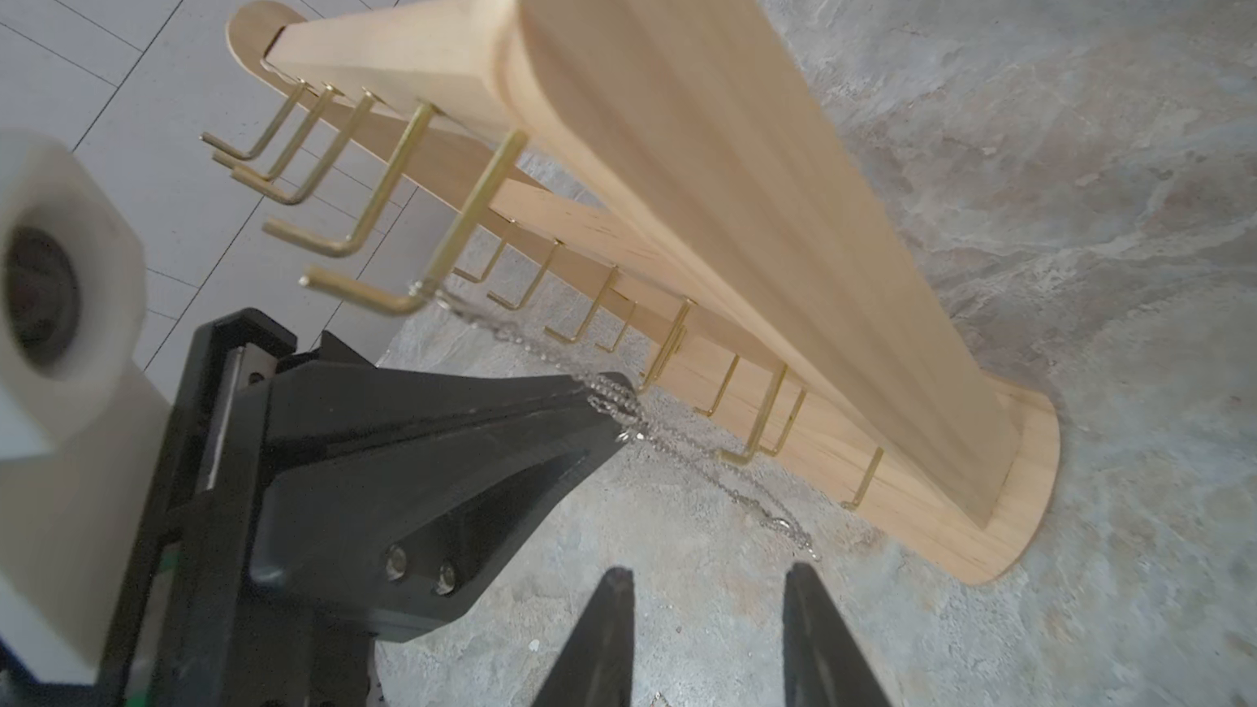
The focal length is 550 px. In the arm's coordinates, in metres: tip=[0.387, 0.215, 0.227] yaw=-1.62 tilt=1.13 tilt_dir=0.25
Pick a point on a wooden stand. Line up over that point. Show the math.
Wooden stand: pixel (602, 49)
Where the gripper would land: (956, 639)
Offset right in the picture ≈ 0.029 m (measured parallel to the ground, though from here the point appears left of the landing spot)
Offset up in the picture ≈ 0.035 m
Picture right, in the arm's axes = (cos(yaw), sin(yaw)) = (cos(-1.62), sin(-1.62)) = (-0.049, -0.999)
Picture up, in the arm's axes = (-sin(yaw), cos(yaw)) = (0.999, -0.049)
Move = offset right × picture right + offset up × picture up = 0.029 × (-0.049, -0.999) + 0.035 × (0.999, -0.049) = (0.034, -0.031) m
Target = tip + move = (0.387, 0.215) + (0.034, -0.031) = (0.421, 0.184) m
Length of the move = √(0.034² + (-0.031)²) = 0.046 m
Lined up before moving (within 0.02 m)? 0.046 ≥ 0.02, so no
